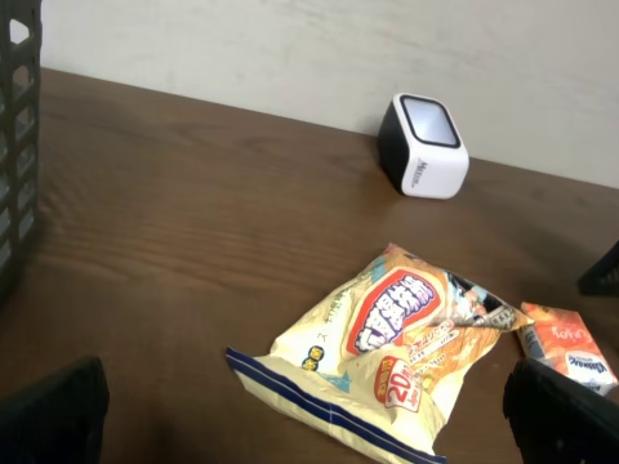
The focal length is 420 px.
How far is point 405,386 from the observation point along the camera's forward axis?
22.7 cm

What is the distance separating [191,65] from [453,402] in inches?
19.42

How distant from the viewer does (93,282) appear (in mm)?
291

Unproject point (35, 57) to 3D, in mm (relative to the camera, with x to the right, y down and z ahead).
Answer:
(-143, -91, 214)

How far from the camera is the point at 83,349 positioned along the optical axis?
0.824 feet

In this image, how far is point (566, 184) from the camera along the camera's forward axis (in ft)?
2.32

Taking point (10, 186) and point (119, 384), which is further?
point (119, 384)

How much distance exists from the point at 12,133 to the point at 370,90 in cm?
47.8

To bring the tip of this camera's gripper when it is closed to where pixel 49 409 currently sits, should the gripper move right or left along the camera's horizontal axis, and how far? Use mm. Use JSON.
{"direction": "left", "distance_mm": 45}

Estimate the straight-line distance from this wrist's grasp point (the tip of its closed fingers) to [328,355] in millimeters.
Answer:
192

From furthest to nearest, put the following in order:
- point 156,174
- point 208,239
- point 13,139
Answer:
point 156,174 > point 208,239 > point 13,139

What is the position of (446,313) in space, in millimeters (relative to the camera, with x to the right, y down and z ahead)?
(98, 58, 300)

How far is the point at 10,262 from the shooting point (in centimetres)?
25.2

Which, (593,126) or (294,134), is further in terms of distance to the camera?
(593,126)

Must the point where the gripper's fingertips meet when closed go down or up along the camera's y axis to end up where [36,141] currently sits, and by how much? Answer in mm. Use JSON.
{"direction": "up", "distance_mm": 88}

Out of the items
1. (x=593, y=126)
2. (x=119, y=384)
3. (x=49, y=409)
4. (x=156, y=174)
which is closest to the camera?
(x=49, y=409)

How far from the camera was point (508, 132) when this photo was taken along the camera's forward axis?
66.2cm

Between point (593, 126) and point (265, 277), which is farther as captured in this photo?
point (593, 126)

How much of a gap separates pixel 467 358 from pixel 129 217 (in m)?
0.29

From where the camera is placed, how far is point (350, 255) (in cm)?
39.8

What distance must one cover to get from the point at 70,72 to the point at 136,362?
0.44 metres

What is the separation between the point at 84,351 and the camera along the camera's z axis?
0.25 meters

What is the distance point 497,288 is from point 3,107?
16.63 inches

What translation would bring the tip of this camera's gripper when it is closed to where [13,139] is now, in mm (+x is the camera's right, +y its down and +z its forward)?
(-150, -81, 116)

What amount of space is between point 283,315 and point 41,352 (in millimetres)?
157

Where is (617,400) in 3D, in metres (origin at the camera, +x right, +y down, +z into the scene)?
(0.256, 0.140, 0.348)

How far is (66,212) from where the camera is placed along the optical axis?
0.34 m
